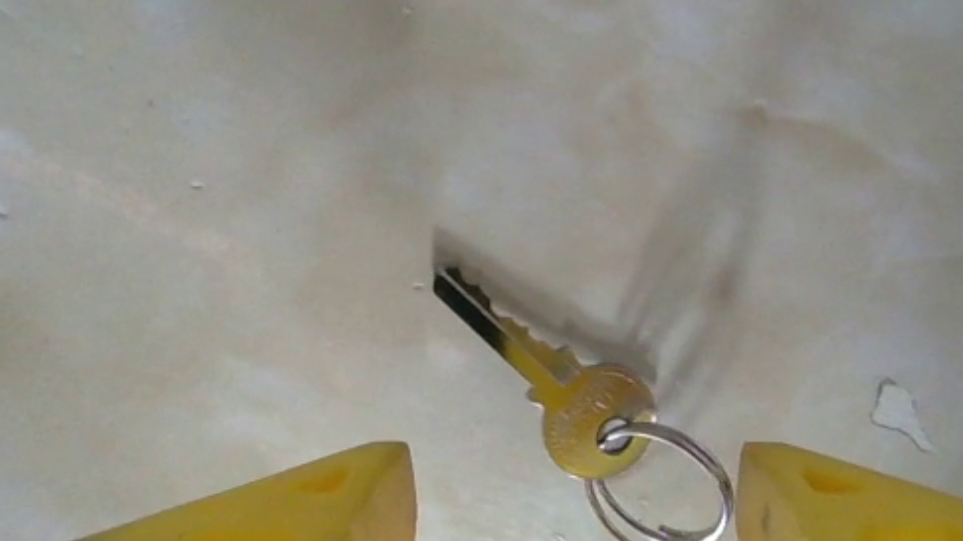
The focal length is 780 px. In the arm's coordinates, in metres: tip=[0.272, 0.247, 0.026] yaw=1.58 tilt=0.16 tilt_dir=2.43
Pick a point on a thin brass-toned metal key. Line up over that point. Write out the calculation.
Thin brass-toned metal key: at (555, 387)
Going straight down, the gripper lands at: (576, 421)
Offset right in the image ~ -0.003 m
Offset up in the image ~ 0.004 m
Image right, in the arm's axes = (cos(yaw), sin(yaw)) = (cos(1.58), sin(1.58)) = (-0.009, 1.000)
Image up, in the arm's axes = (-sin(yaw), cos(yaw)) = (-1.000, -0.009)
Move = offset right * image right + offset up * image up = -0.003 * (-0.009, 1.000) + 0.004 * (-1.000, -0.009) = (-0.004, -0.003) m
New position = tip + move = (0.272, 0.247) + (-0.004, -0.003) = (0.268, 0.244) m
Distance to move = sqrt((-0.004)**2 + (-0.003)**2) = 0.005 m
Lined up before the move (within 0.02 m)? 0.005 < 0.02, so yes
